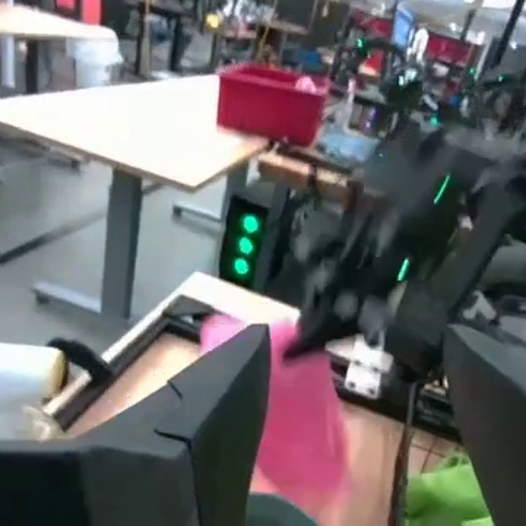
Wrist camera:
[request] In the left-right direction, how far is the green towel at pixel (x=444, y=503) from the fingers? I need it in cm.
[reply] Right 11.4 cm.
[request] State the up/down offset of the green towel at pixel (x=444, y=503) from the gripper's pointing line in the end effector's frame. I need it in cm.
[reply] Down 33.1 cm.
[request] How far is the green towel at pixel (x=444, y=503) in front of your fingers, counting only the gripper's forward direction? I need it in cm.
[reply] Approx. 26.9 cm.
